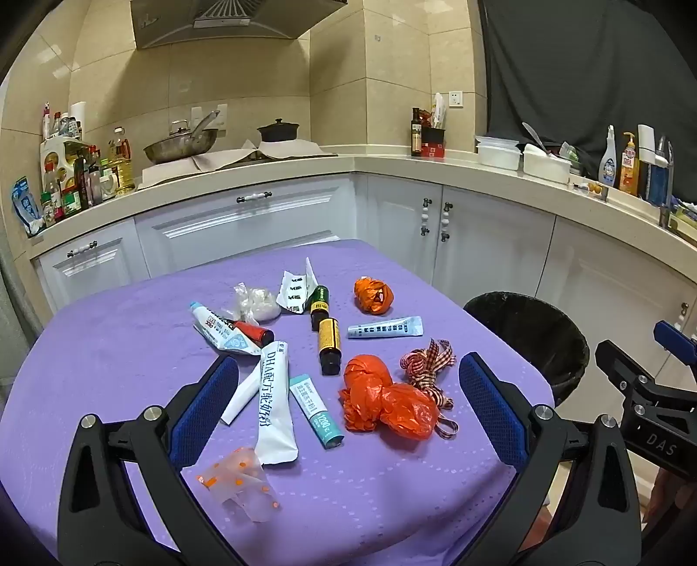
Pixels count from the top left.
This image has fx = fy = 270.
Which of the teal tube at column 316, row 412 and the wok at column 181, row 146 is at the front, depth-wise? the teal tube
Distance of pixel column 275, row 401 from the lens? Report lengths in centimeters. 20.2 centimeters
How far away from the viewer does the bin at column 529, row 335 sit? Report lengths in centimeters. 50.6 centimeters
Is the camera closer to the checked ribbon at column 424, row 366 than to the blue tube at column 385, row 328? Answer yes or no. yes
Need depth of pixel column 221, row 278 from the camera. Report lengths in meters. 0.453 meters
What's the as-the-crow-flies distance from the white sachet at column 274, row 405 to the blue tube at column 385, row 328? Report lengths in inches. 6.2 inches
